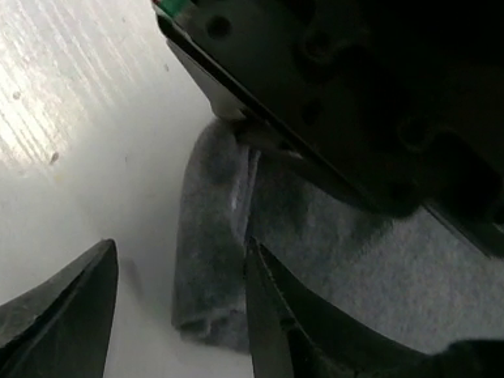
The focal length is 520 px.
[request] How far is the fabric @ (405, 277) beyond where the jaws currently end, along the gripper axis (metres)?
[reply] 0.022 metres
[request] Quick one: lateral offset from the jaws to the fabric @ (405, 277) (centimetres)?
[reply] 8.7 centimetres to the right
